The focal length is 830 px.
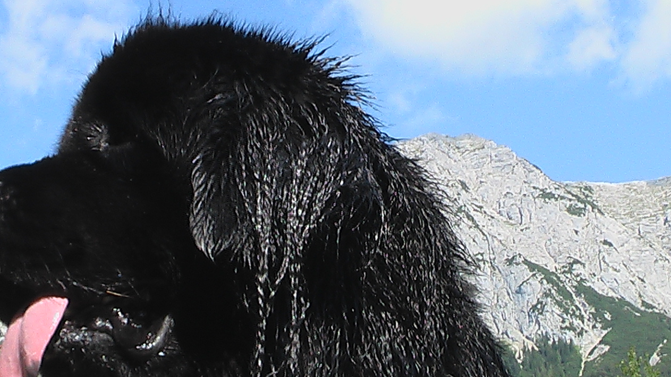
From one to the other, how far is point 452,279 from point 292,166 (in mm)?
741

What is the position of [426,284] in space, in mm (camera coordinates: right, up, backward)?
(271, -286, -2433)

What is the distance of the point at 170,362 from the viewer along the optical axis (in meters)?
2.32

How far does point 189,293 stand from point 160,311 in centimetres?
11

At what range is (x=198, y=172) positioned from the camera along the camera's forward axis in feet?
7.50

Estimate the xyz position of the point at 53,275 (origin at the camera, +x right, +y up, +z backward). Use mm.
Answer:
(-772, -239, -2296)

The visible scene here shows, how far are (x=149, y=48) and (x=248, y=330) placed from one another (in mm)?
960

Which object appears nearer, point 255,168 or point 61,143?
point 255,168

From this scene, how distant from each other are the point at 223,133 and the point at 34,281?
0.65 metres

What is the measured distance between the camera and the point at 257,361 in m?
2.25

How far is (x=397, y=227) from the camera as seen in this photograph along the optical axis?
2.41 meters

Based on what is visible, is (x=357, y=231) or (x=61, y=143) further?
(x=61, y=143)

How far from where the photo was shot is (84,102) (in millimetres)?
2667

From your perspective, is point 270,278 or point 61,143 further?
point 61,143

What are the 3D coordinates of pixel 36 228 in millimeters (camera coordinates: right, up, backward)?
(-812, -110, -2283)

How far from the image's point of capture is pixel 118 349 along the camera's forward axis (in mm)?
2328

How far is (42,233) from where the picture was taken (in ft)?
7.49

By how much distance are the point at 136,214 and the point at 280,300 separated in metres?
0.49

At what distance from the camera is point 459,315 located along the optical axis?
266 centimetres

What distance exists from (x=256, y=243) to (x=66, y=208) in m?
0.55

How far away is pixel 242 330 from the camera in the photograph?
7.47ft
